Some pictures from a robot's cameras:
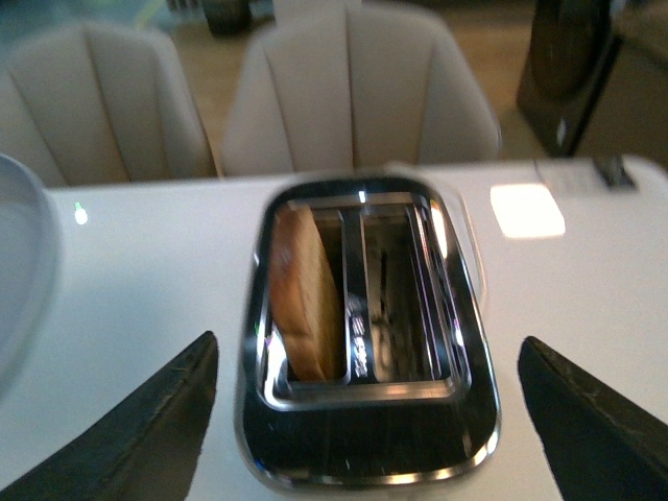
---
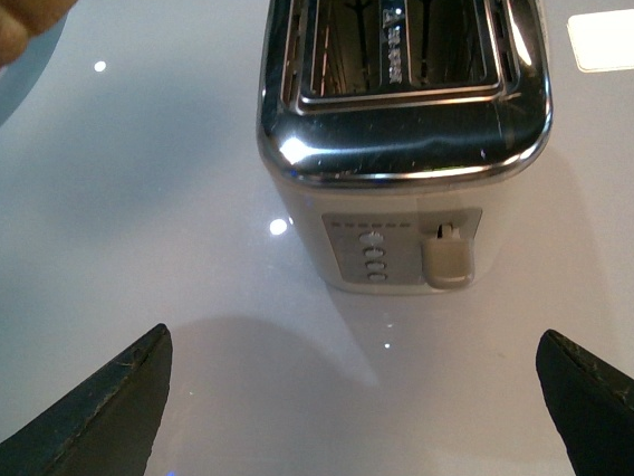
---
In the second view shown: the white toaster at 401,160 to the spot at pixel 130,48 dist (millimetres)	519
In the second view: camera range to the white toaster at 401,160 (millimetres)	205
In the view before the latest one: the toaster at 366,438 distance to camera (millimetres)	212
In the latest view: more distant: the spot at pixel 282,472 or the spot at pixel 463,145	spot at pixel 282,472
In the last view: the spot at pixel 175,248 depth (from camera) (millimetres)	428
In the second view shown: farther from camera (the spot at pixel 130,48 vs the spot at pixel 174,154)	spot at pixel 130,48
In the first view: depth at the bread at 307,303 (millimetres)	237
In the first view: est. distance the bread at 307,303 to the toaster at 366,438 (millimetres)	78
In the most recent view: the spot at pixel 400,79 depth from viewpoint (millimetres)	227
